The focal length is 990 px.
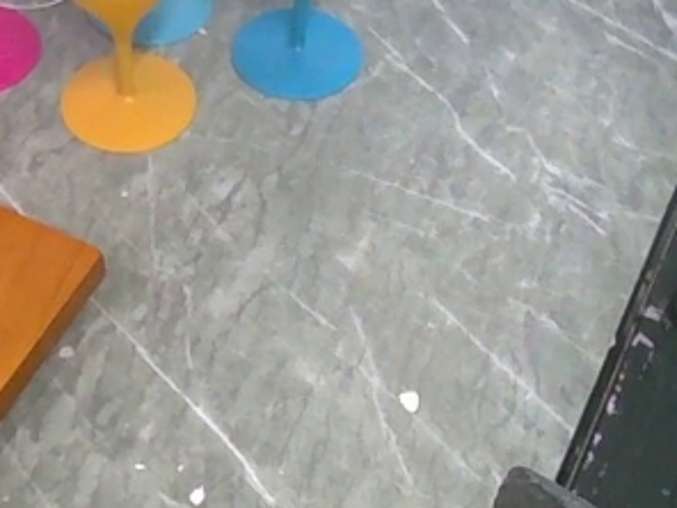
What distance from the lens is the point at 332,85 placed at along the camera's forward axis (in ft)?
1.856

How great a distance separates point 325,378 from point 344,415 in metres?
0.020

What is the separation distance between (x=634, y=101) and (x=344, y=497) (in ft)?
0.975

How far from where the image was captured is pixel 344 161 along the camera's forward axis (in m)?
0.534

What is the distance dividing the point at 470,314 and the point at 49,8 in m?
0.308

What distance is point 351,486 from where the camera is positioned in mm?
422

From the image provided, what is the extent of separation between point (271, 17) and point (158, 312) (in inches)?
8.35

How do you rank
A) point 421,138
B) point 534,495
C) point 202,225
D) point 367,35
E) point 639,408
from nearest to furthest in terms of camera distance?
point 534,495 → point 639,408 → point 202,225 → point 421,138 → point 367,35

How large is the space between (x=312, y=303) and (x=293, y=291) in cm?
1.1

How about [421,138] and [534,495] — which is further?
[421,138]

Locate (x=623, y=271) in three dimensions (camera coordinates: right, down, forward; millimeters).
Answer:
(140, 10, 509)

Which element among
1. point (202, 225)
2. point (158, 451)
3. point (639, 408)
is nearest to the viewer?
point (158, 451)

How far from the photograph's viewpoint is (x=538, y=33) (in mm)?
610

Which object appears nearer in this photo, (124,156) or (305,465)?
(305,465)

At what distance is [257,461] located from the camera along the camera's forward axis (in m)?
0.424

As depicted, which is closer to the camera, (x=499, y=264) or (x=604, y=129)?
(x=499, y=264)

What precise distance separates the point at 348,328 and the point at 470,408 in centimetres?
6.8

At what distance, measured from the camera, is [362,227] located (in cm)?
50.8

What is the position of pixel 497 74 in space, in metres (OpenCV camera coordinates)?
(0.088, -0.100, 0.585)

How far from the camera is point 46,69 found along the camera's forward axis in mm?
553

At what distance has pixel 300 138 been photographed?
542mm

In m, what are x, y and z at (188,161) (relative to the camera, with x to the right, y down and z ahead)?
(-0.080, -0.048, 0.524)

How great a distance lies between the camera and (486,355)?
0.470m
